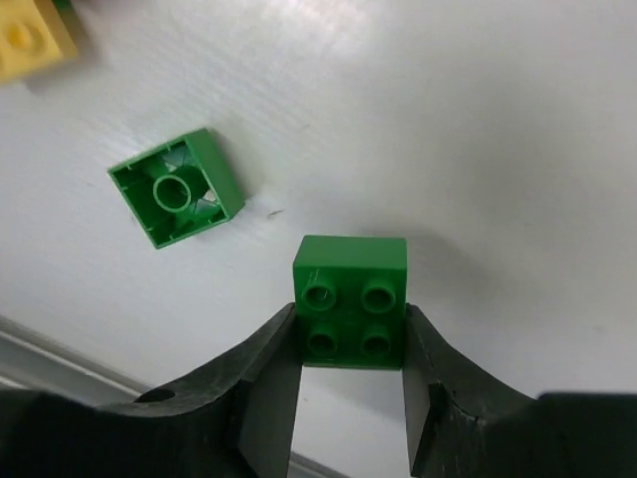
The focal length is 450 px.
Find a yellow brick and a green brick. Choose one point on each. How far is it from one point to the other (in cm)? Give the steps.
Yellow brick: pixel (32, 40), depth ≈ 13.7 cm
Green brick: pixel (350, 280), depth ≈ 12.7 cm
Offset in the image plane ≈ 12.3 cm
Depth offset = 13.7 - 12.7 = 1.0 cm
Straight-line distance = √(offset in the image plane² + depth offset²) = √(12.3² + 1.0²) = 12.3 cm
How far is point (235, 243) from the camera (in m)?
0.18
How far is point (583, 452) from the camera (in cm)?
3.1
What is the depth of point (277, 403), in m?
0.10
